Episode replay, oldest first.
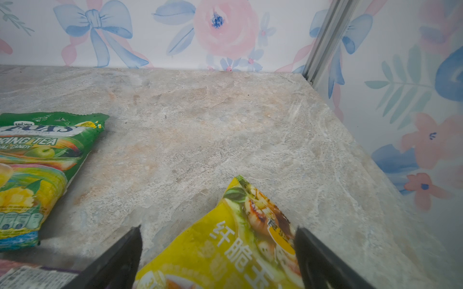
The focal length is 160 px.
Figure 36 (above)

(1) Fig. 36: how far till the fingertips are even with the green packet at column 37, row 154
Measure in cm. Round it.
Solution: 9 centimeters
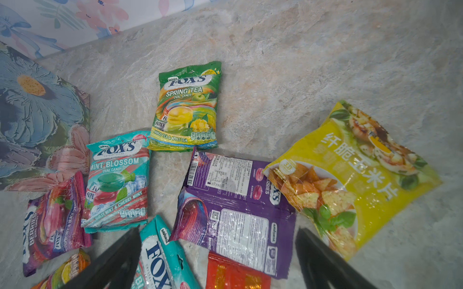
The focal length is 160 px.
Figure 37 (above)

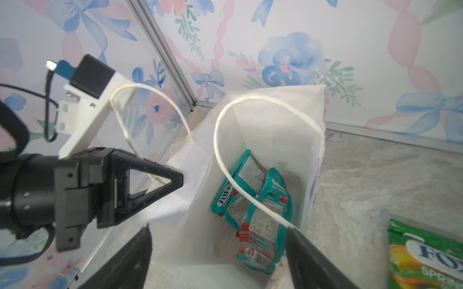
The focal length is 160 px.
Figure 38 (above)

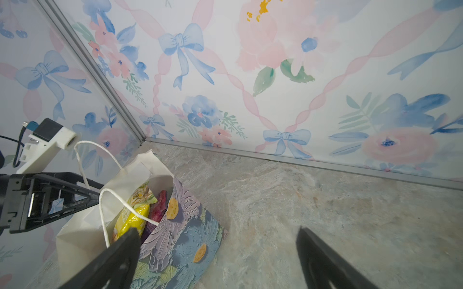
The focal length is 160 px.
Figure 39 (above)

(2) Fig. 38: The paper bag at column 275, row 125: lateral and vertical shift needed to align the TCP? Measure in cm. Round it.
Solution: 8 centimeters right and 1 centimeter up
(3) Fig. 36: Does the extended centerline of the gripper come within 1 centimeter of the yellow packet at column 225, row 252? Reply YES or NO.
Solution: NO
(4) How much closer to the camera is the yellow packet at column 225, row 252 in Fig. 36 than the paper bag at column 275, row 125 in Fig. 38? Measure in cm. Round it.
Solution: 10 centimeters
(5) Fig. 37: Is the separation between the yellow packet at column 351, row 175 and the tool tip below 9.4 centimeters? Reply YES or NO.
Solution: NO
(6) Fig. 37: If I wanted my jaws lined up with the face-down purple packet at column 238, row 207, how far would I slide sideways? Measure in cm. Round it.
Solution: 3 centimeters right
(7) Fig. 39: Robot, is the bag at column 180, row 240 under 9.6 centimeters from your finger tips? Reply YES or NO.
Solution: NO
